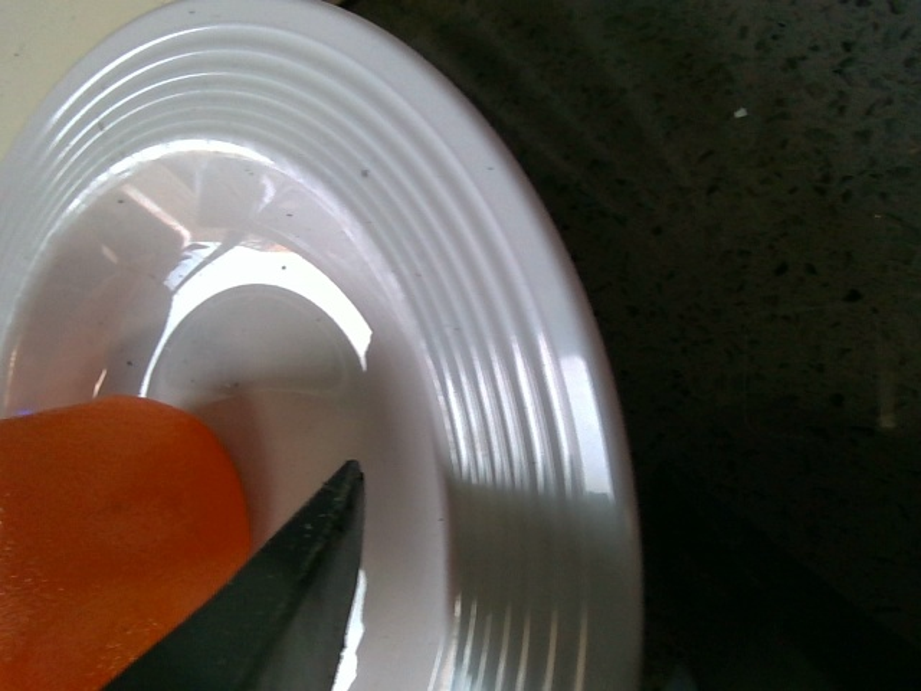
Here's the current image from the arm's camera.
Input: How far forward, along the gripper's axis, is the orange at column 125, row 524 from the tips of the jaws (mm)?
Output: 5 mm.
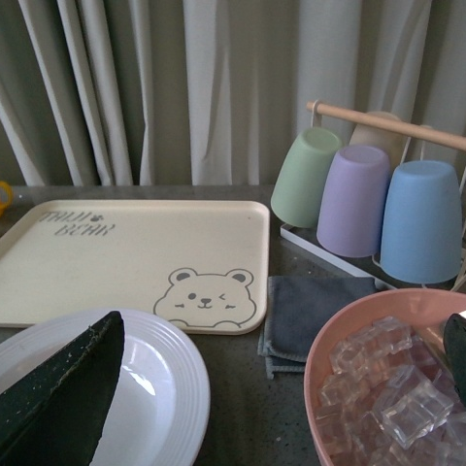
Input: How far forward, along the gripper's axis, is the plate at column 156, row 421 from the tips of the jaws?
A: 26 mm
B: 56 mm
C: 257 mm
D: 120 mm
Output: D: 120 mm
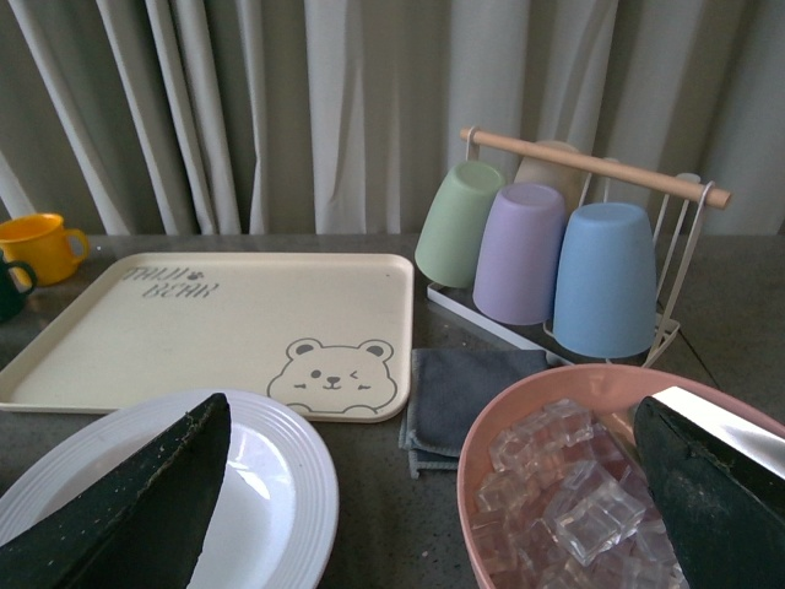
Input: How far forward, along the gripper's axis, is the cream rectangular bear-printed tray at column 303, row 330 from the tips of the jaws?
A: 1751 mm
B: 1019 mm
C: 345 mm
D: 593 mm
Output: C: 345 mm
